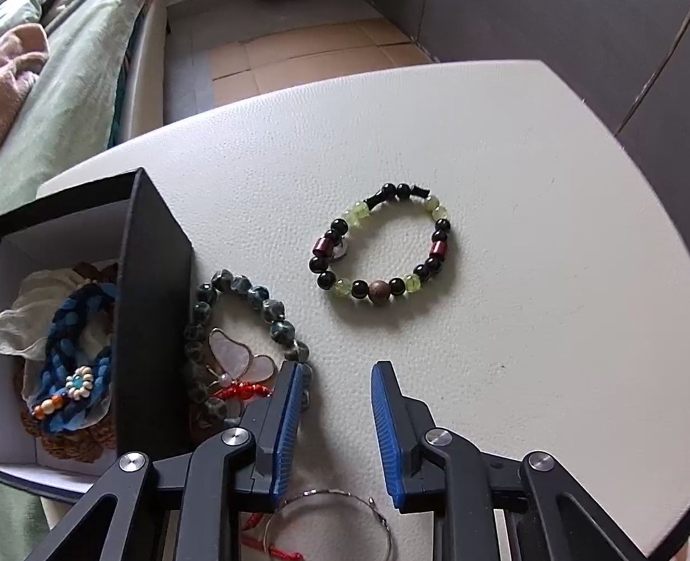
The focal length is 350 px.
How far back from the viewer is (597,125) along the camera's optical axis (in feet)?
0.661

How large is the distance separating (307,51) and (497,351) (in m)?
1.121

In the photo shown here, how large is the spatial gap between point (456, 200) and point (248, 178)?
110 millimetres

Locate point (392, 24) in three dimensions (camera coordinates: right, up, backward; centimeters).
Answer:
(18.7, 95.7, -102.4)

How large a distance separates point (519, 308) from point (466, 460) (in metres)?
0.101

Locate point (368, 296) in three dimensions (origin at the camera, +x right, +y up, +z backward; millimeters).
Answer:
(10, -7, -146)

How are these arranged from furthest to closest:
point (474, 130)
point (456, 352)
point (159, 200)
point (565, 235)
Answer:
1. point (474, 130)
2. point (565, 235)
3. point (456, 352)
4. point (159, 200)

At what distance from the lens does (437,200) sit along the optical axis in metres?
0.164

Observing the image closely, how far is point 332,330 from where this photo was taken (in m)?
0.143

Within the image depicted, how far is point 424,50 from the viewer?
0.929m

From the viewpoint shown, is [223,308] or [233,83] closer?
[223,308]

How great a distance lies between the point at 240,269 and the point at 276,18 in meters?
1.362

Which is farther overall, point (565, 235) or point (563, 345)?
point (565, 235)

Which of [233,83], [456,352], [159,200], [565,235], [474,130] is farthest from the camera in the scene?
[233,83]

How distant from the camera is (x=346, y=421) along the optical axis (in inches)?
5.07

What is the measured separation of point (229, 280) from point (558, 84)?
0.299m

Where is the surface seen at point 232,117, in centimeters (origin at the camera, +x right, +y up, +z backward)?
(-7.0, 10.3, -19.2)

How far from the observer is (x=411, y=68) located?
21.6cm

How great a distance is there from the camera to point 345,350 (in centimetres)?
14.0

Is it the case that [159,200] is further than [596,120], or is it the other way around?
[596,120]

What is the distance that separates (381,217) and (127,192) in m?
0.115

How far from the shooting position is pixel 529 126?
0.195 metres

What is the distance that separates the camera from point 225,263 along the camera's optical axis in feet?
0.503
